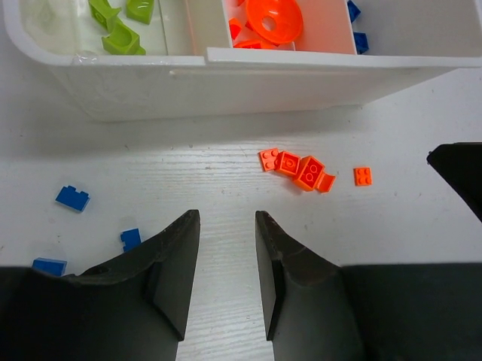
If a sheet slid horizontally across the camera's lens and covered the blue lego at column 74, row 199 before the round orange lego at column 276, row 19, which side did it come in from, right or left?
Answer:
left
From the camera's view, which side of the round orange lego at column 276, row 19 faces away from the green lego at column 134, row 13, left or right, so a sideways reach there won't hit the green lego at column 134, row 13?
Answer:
right
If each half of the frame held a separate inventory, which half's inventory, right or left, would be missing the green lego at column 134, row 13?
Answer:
right
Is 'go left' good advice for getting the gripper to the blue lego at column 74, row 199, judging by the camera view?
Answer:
yes
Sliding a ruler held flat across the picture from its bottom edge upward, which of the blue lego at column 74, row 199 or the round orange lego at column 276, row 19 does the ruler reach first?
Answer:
the blue lego
